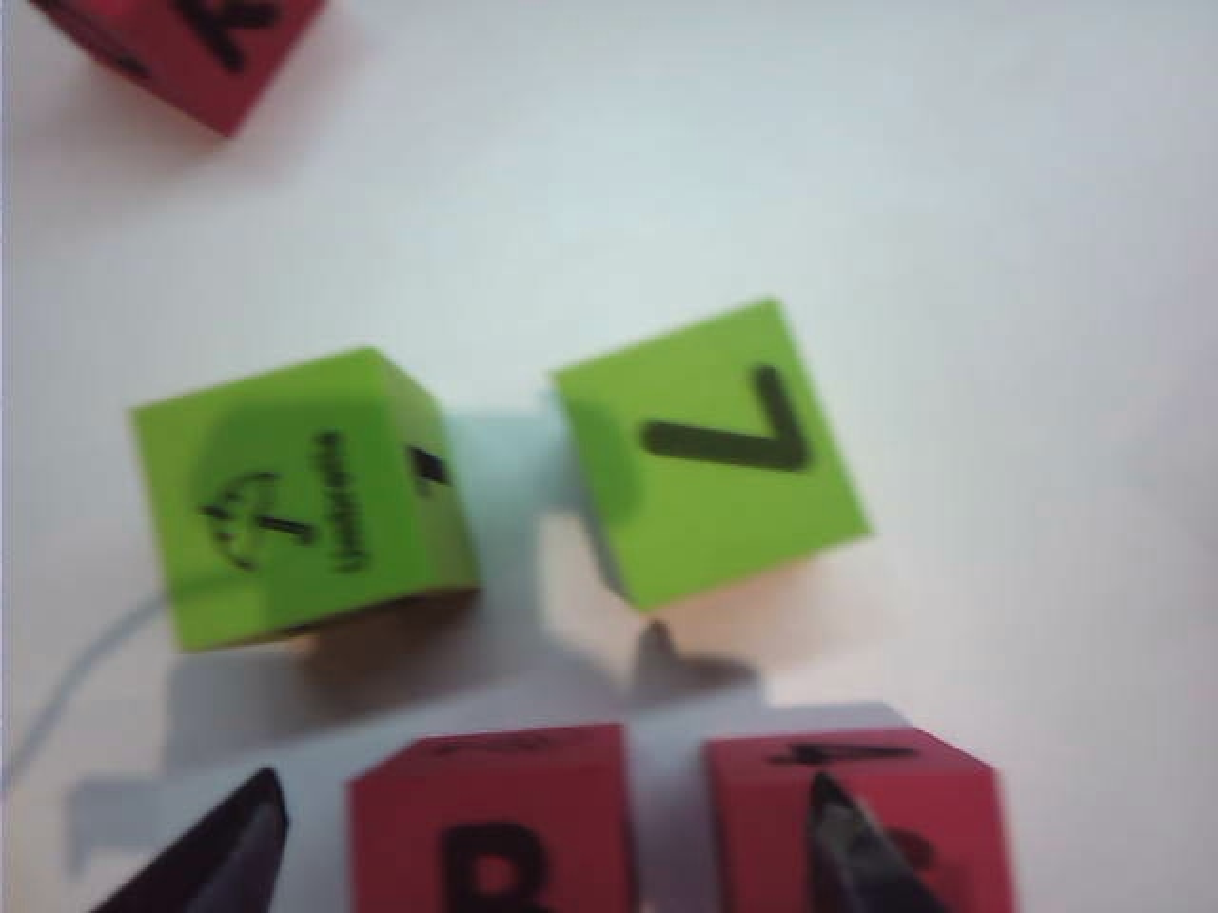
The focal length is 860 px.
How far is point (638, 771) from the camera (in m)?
0.21
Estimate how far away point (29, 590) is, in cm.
22.1
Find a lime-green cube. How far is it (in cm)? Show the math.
Location: (301, 485)
Edges: (156, 532), (450, 460)
Apparent span = √((450 - 156)² + (532 - 460)²) = 303 px
Real span ≈ 6.4 cm
Depth = focal length × real span / apparent span = 860 × 6.4 / 303 = 18.2 cm
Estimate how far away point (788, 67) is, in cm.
23.4
